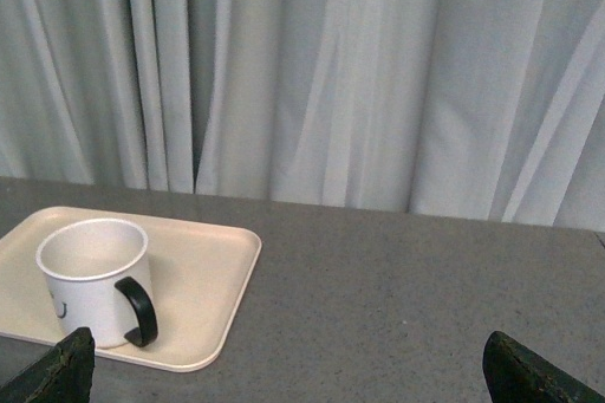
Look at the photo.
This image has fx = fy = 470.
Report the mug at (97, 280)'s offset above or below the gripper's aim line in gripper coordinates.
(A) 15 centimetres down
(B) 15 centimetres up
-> A
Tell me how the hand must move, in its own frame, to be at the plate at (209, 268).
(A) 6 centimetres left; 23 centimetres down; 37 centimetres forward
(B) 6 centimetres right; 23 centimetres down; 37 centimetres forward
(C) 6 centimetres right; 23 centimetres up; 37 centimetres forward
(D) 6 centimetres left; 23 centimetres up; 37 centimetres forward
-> A
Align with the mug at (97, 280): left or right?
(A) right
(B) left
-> B
